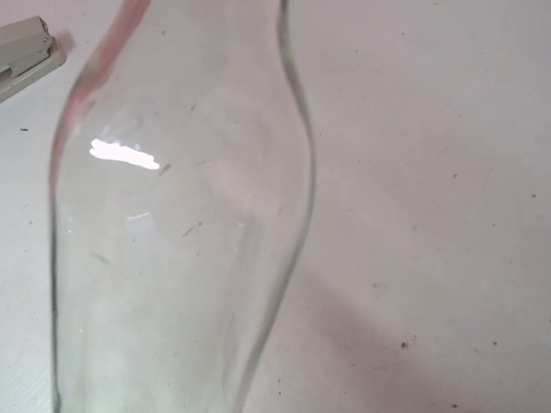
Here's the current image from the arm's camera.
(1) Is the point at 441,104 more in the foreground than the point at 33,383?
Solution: No
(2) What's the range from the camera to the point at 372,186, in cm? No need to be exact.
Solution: 26cm
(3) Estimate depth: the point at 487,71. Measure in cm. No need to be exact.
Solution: 30cm
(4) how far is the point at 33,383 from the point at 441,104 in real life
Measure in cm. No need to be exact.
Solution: 31cm
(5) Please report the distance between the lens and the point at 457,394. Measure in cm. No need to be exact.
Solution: 21cm
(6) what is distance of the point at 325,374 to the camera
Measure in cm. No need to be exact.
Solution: 21cm
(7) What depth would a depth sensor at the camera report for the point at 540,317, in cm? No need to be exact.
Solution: 23cm
